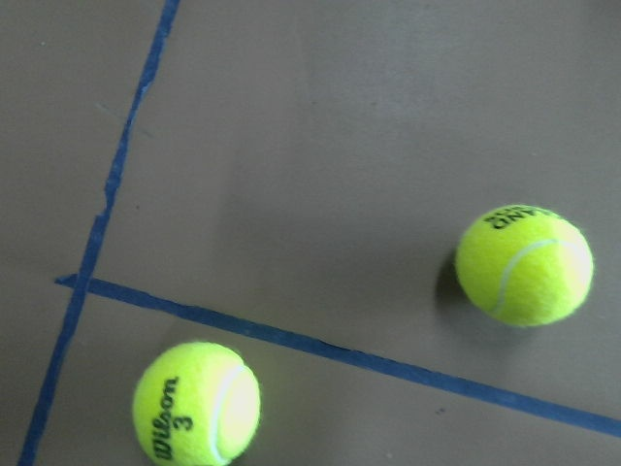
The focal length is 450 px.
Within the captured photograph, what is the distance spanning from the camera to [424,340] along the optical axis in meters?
0.286

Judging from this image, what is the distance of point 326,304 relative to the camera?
291mm

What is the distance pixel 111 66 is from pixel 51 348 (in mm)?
196

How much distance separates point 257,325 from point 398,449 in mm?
117

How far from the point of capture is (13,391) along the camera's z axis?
0.292 m

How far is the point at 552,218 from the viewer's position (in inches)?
9.35

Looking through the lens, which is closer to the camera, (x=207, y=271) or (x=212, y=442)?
(x=212, y=442)

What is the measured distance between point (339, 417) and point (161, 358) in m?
0.116

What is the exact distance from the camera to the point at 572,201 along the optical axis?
0.292 metres

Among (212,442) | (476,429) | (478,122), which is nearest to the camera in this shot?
(212,442)

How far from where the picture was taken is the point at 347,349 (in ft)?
0.942

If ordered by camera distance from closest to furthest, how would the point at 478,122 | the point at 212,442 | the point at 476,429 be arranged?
the point at 212,442
the point at 476,429
the point at 478,122

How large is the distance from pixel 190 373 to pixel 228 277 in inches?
2.97

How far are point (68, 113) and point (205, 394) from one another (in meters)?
0.218

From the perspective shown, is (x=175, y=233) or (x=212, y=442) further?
(x=175, y=233)

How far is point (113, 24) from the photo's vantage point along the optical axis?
1.046 feet

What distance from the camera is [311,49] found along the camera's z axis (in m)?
0.311

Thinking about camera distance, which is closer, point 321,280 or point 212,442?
point 212,442

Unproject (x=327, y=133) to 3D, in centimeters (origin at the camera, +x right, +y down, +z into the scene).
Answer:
(1.1, -6.6, 30.4)

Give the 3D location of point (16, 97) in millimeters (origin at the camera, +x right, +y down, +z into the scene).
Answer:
(-209, -95, 315)

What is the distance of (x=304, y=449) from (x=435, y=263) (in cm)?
14.4

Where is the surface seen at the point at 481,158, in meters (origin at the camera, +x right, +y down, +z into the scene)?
(0.113, -0.048, 0.298)

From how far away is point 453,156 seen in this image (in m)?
0.298
